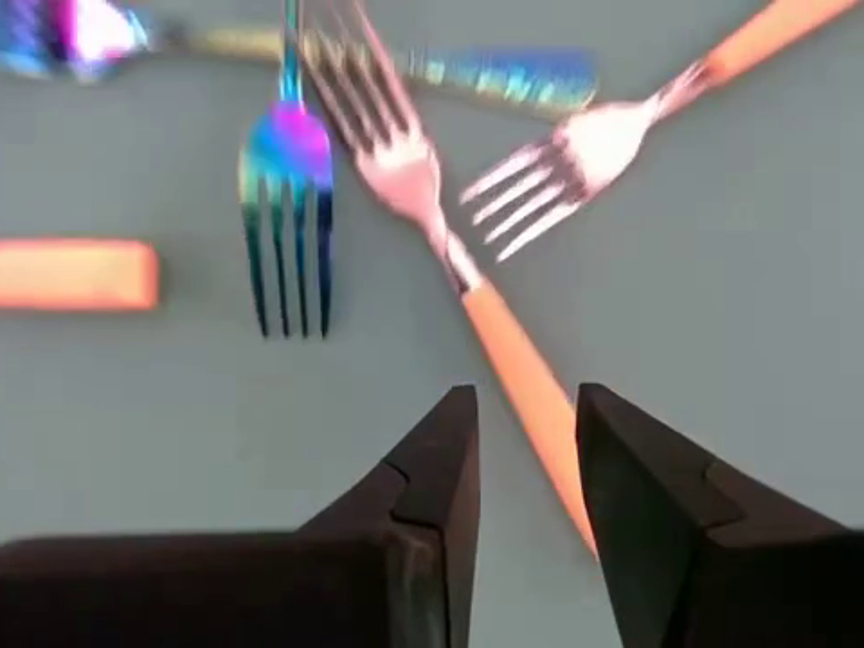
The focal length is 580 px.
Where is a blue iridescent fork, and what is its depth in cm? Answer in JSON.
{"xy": [283, 159], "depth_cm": 15.9}
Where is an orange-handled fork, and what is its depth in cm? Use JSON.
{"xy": [364, 96], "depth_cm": 17.6}
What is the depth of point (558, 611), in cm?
19.4
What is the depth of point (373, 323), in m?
0.182
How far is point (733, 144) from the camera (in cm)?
19.1
